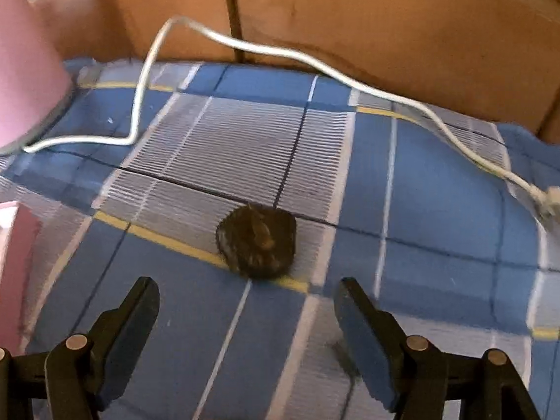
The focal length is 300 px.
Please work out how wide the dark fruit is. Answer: 48 mm
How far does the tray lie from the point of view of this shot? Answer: 185 mm
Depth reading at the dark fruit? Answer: 170 mm
